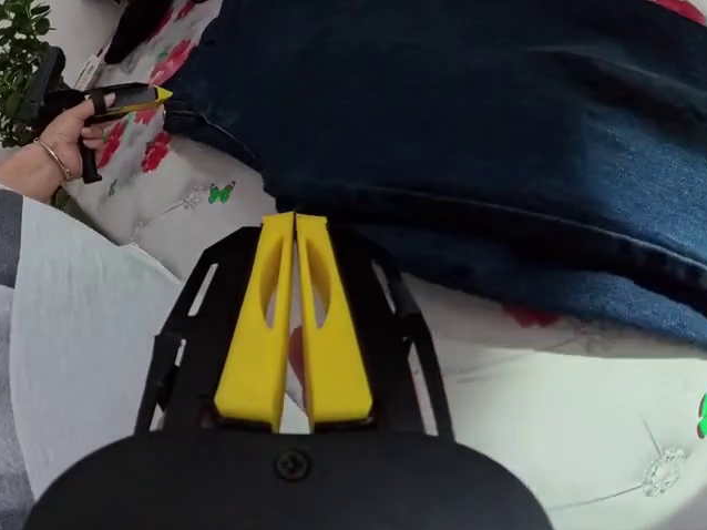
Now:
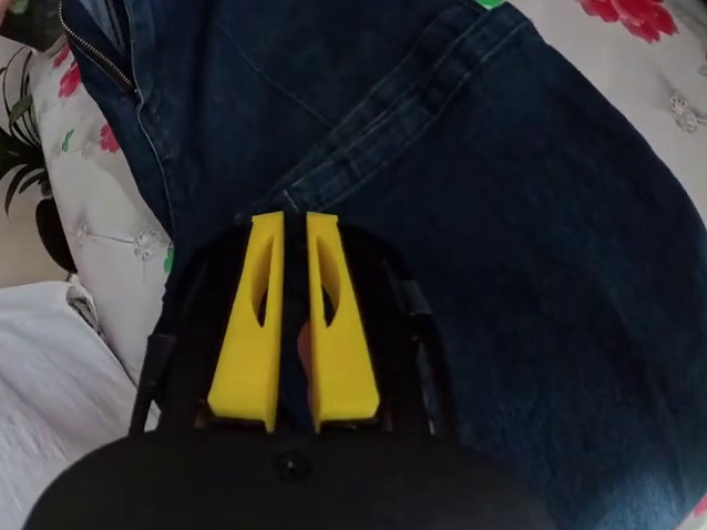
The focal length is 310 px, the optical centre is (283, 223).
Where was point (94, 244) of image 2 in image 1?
[151, 227]
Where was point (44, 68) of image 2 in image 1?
hidden
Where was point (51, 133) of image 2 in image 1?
[94, 195]
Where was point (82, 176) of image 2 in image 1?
[130, 198]
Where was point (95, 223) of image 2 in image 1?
[149, 212]
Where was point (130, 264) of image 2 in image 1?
[180, 218]
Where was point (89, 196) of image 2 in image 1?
[138, 205]
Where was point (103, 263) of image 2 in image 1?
[158, 233]
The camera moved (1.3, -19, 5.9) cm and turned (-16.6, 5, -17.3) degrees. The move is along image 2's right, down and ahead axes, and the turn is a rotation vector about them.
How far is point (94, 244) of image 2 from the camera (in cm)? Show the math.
Match in image 1: (151, 227)
Lens distortion: too large to triangulate
Estimated depth: about 31.0 cm
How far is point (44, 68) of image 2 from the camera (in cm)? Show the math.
Match in image 1: hidden, so can't triangulate
Estimated depth: about 58.9 cm
